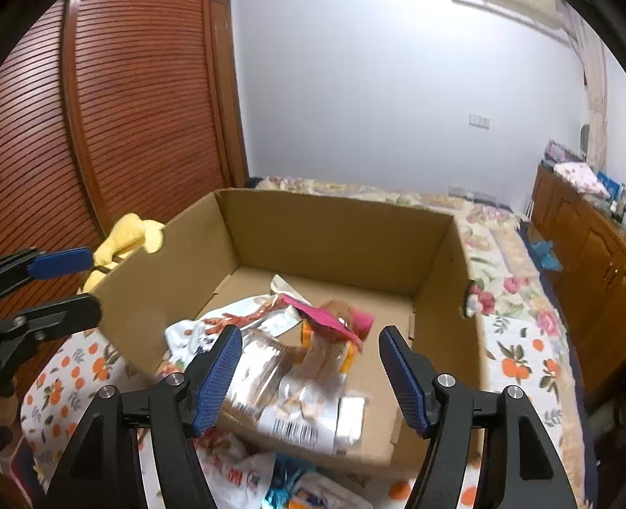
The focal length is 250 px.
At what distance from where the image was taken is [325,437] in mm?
171

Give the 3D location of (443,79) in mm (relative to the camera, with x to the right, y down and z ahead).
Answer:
(930, -1252, 1311)

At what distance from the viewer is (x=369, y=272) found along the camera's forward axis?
31.2cm

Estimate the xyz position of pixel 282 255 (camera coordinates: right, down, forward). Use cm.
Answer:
(-4.2, 0.1, 34.5)

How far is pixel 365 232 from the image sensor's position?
286 mm

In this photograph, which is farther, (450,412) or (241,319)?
(241,319)

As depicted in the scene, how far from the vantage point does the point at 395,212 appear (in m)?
0.261

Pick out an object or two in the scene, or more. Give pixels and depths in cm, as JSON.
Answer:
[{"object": "bread bag", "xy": [275, 385], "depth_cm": 21.1}, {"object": "box", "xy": [338, 220], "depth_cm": 29.0}, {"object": "slatted wardrobe", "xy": [131, 93], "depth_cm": 57.9}]

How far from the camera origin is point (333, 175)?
6.864ft

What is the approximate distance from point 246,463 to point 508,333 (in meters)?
0.328

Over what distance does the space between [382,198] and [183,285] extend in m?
1.101

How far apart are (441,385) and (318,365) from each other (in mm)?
178

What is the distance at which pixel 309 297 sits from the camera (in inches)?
12.78

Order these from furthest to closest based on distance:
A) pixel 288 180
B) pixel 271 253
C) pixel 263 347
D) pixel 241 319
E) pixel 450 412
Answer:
pixel 288 180 → pixel 271 253 → pixel 241 319 → pixel 263 347 → pixel 450 412

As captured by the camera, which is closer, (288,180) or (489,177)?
(288,180)

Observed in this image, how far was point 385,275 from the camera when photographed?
307 mm

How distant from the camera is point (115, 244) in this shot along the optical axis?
52.7cm

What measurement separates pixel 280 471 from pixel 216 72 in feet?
4.467
